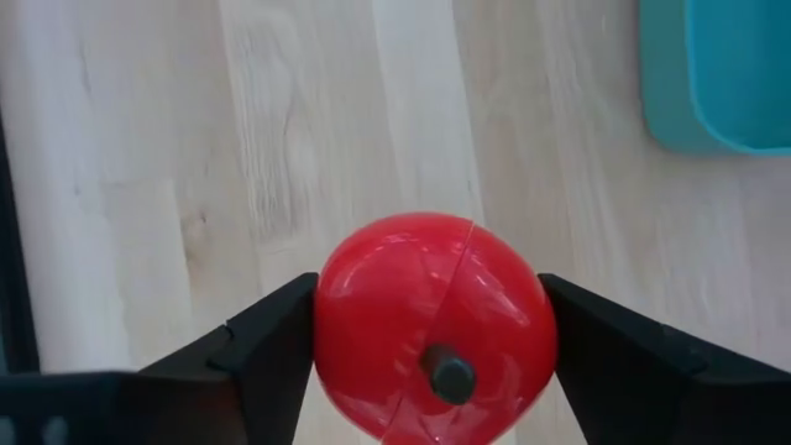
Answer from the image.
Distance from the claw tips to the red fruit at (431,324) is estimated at 31 mm.
